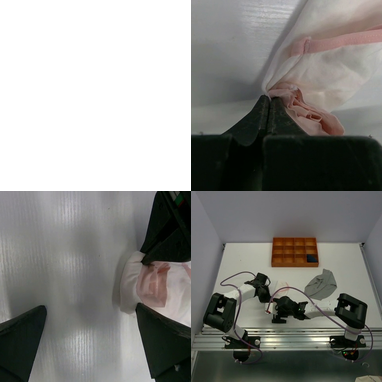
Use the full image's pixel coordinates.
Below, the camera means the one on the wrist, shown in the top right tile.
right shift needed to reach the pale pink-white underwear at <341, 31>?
yep
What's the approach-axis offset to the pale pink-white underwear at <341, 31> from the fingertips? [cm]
About 2.7 cm along the axis.
